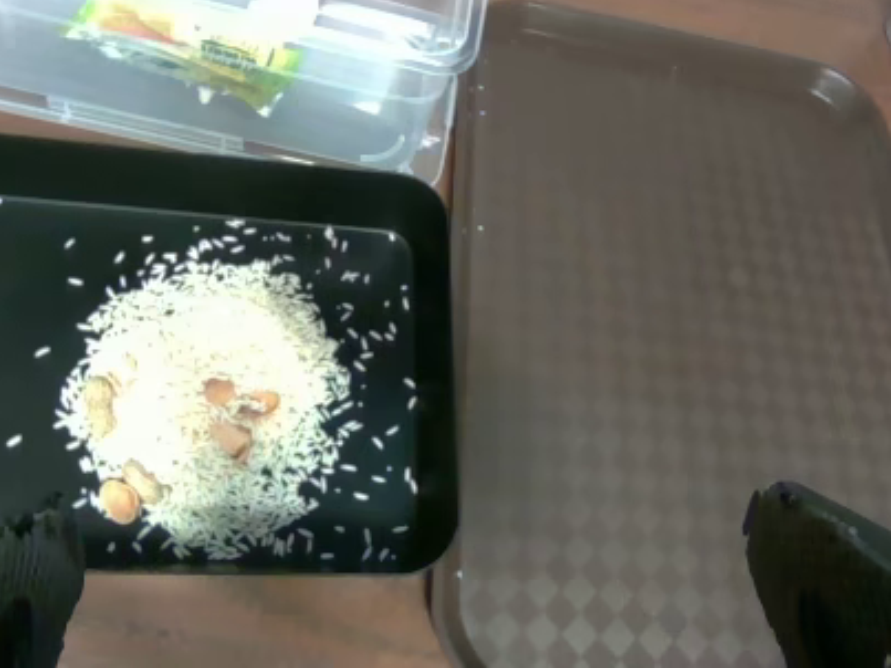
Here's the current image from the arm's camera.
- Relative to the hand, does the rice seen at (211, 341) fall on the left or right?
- left
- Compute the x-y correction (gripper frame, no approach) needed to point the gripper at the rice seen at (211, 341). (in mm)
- 93 millimetres left; 105 millimetres down
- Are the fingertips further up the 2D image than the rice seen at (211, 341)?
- no
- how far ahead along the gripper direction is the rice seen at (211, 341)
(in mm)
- 217 millimetres
